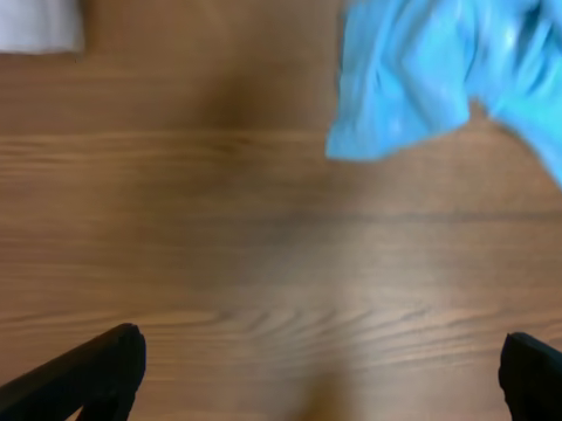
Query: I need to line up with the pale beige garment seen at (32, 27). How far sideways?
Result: It comes to 162 mm to the left.
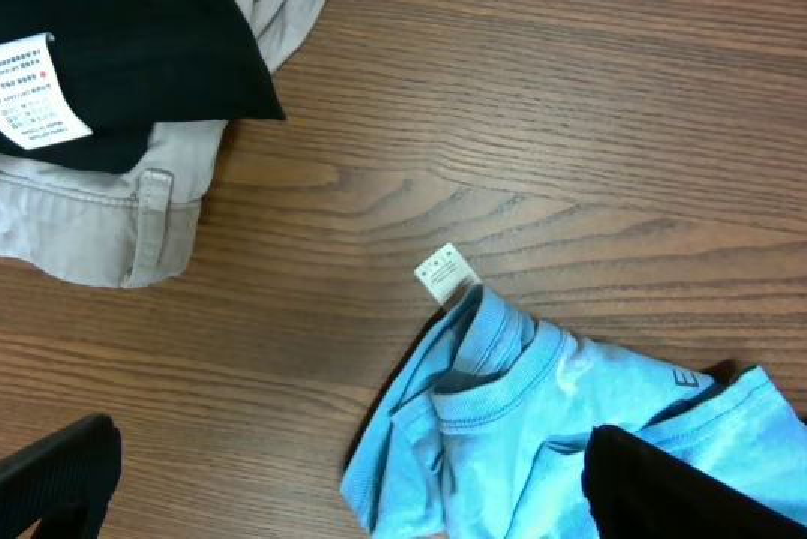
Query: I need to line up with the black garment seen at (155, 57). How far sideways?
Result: It comes to 63 mm to the left.
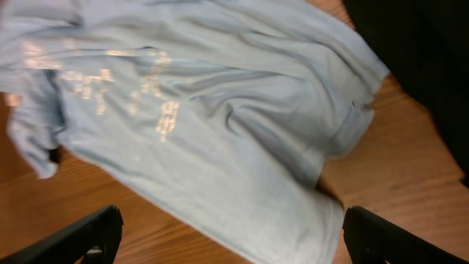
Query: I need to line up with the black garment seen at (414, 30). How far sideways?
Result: It comes to 157 mm to the right.
